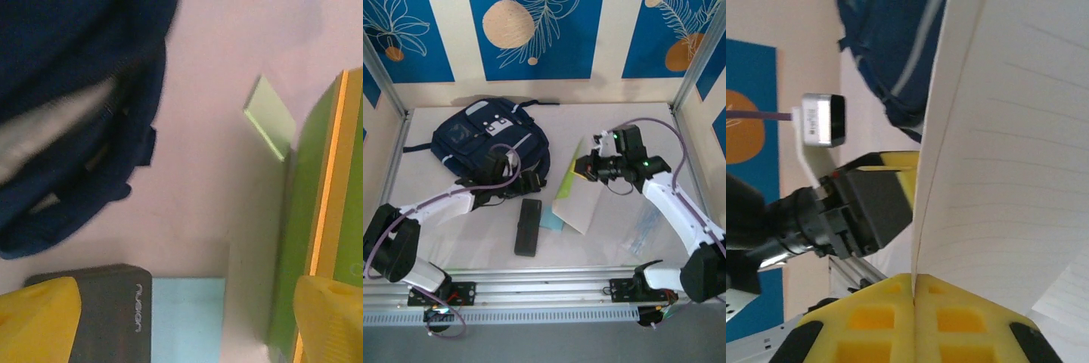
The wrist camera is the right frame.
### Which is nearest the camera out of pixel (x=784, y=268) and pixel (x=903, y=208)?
Pixel (x=903, y=208) sits closer.

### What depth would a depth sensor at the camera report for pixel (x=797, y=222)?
I'd estimate 25 cm.

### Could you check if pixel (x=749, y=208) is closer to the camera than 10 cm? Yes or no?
No

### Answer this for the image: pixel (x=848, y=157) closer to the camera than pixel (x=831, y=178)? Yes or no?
No

